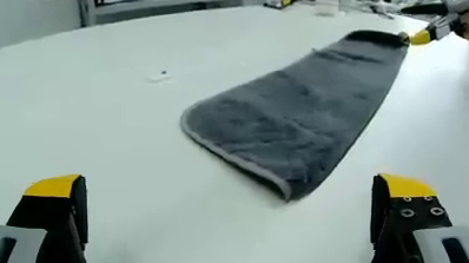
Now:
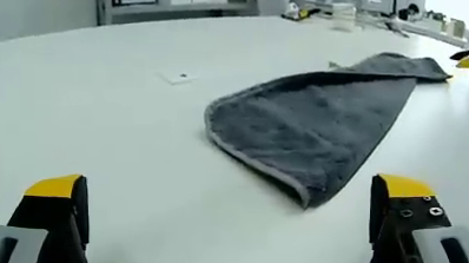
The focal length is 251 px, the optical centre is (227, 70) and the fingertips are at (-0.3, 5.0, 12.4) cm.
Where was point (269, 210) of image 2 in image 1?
[253, 205]
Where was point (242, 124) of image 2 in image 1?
[221, 118]
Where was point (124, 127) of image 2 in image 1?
[108, 129]
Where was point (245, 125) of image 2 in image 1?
[225, 119]
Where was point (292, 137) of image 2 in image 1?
[273, 129]
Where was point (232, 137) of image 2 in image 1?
[211, 132]
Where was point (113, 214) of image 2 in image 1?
[108, 212]
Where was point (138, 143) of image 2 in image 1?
[121, 144]
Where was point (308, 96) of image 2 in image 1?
[288, 84]
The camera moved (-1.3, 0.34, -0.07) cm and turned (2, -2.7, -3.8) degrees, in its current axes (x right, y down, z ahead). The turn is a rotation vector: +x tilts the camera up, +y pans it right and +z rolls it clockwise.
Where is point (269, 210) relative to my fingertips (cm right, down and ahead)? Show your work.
Match in image 1: (253, 205)
Lens distortion: too large to triangulate
Depth: about 16.5 cm
Right of the camera: about 3.1 cm
Down from the camera: about 10.5 cm
Offset = (right, down, depth) - fingertips = (3.1, 10.5, 16.5) - (-0.3, 5.0, 12.4) = (3.4, 5.5, 4.1) cm
Between the fingers? no
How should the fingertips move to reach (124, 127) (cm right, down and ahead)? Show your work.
Match in image 1: (108, 129)
Lens distortion: too large to triangulate
Depth: about 25.6 cm
Right of the camera: about -11.5 cm
Down from the camera: about 6.4 cm
Offset = (right, down, depth) - fingertips = (-11.5, 6.4, 25.6) - (-0.3, 5.0, 12.4) = (-11.2, 1.4, 13.2) cm
Between the fingers? no
